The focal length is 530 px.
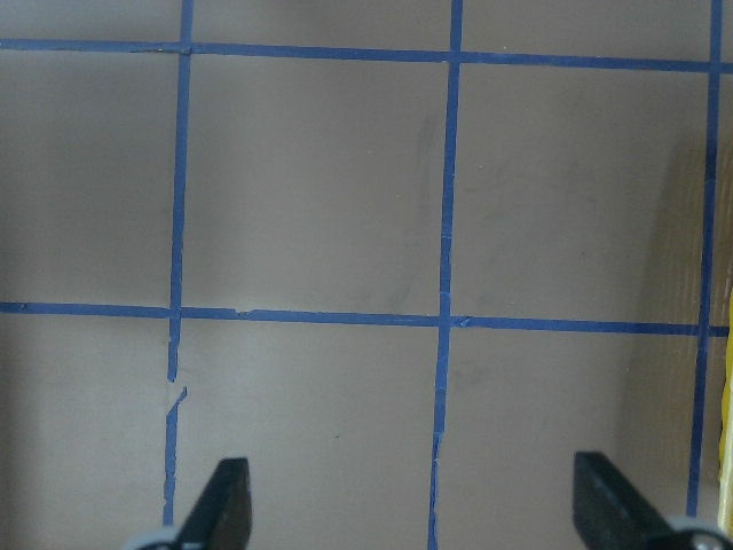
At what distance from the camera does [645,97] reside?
0.475 m

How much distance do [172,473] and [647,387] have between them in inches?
17.39

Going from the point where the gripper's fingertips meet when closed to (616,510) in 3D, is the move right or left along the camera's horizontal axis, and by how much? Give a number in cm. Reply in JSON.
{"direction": "right", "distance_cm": 4.4}

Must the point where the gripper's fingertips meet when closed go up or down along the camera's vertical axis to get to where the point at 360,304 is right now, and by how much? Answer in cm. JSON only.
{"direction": "up", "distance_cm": 3.3}

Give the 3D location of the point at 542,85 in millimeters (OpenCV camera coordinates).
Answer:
(156, -171, 475)

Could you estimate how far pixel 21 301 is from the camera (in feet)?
1.579

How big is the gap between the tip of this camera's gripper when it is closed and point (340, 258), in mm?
330

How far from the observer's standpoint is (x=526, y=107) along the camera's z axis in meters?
0.475

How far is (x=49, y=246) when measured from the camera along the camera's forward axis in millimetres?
480

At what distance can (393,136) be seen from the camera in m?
0.476

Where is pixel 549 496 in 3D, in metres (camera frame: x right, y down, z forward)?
(0.166, 0.202, 0.488)

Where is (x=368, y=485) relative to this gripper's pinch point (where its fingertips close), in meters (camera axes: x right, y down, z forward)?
(-0.012, 0.133, 0.327)

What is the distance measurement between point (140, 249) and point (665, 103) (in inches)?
19.30

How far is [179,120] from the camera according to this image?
0.476 m

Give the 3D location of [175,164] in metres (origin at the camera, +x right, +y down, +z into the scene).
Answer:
(-0.172, -0.101, 0.477)

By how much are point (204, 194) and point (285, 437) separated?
23.2 centimetres

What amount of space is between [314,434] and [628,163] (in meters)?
0.375

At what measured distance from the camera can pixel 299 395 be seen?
48.5 centimetres

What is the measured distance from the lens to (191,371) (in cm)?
48.4

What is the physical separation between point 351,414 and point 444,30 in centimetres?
35.5

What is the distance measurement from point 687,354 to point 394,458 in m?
0.284

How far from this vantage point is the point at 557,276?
1.578ft
